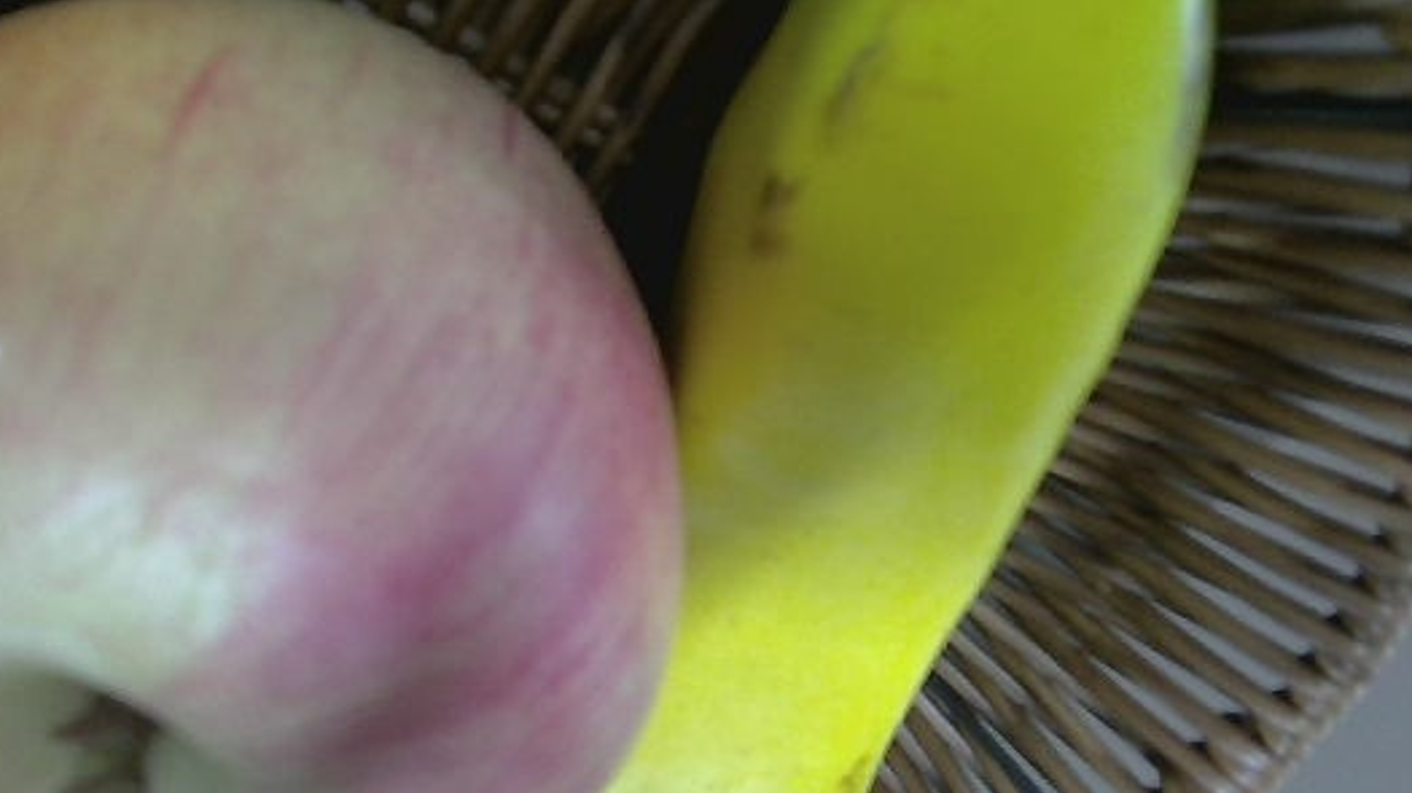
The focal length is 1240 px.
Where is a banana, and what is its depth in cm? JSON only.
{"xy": [953, 151], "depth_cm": 9.3}
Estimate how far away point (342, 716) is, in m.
0.08
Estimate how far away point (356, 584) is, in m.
0.08
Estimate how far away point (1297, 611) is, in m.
0.14
